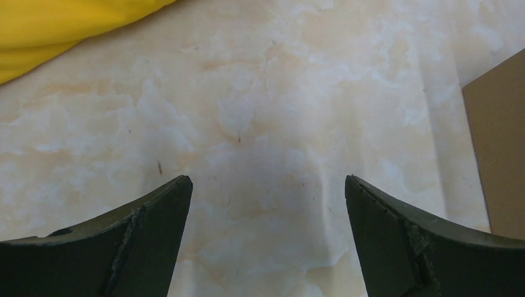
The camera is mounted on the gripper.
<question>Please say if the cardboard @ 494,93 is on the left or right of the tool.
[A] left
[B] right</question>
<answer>B</answer>
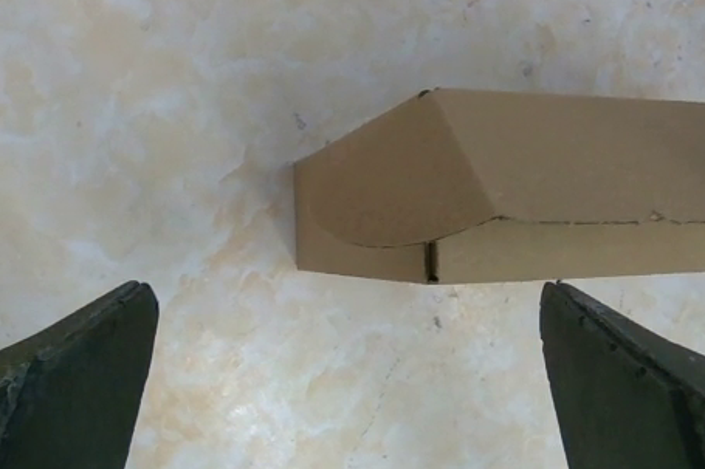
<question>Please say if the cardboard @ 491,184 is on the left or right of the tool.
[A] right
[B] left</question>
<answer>A</answer>
